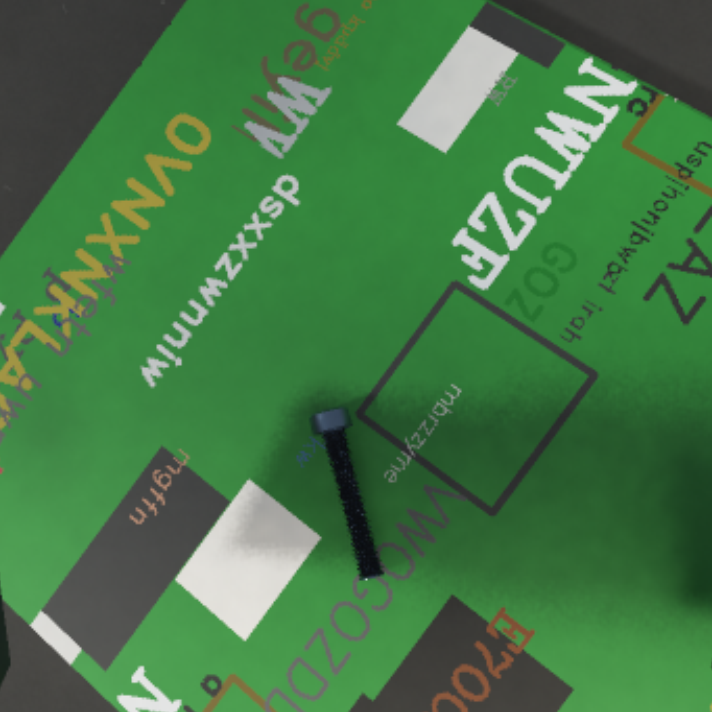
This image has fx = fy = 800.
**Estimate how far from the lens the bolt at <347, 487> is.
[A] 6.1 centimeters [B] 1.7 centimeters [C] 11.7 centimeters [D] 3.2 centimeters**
[C] 11.7 centimeters

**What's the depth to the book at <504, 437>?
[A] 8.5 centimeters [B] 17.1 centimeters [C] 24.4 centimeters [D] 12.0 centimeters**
[D] 12.0 centimeters

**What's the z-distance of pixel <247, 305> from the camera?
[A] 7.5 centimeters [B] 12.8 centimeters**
[B] 12.8 centimeters

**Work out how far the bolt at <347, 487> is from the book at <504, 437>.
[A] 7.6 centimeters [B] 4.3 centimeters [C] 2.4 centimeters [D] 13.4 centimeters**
[C] 2.4 centimeters

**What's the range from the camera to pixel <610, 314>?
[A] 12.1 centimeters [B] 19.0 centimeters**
[A] 12.1 centimeters

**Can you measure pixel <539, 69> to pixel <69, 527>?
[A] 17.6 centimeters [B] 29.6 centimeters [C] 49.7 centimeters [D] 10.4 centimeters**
[D] 10.4 centimeters

